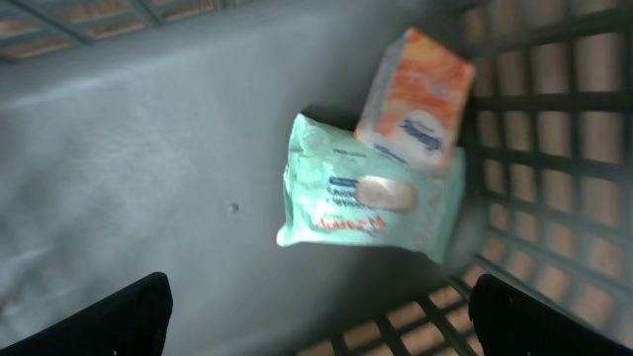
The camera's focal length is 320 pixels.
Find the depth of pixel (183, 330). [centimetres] Depth: 22.6 centimetres.
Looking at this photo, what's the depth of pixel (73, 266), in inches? Estimated at 7.9 inches.
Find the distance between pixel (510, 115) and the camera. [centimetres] I'd say 19.9 centimetres.
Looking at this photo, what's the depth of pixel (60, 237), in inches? 7.7 inches.
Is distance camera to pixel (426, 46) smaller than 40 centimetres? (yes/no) Yes.
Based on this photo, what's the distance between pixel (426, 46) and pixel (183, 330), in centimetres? Estimated: 25.0 centimetres.
